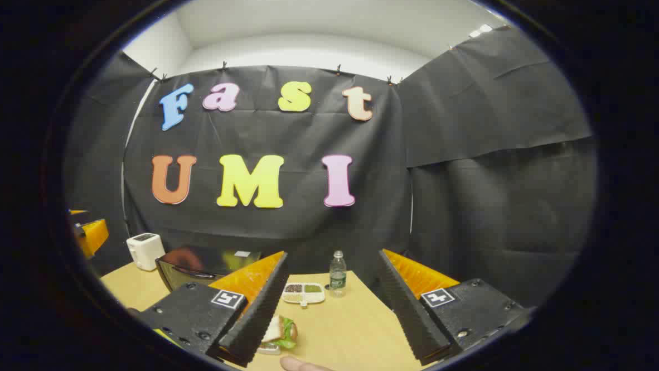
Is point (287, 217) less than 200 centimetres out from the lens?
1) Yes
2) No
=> 1) Yes
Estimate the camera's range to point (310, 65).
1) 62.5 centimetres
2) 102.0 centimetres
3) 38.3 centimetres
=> 2) 102.0 centimetres
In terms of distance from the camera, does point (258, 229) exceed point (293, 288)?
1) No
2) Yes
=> 2) Yes
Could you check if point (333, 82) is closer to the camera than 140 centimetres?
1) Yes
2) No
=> 1) Yes
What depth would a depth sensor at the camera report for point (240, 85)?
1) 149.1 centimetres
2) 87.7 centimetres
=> 2) 87.7 centimetres
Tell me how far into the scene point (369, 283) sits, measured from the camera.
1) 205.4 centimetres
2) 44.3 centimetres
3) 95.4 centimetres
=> 3) 95.4 centimetres
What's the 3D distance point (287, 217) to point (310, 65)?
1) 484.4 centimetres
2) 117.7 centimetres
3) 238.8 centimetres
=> 2) 117.7 centimetres
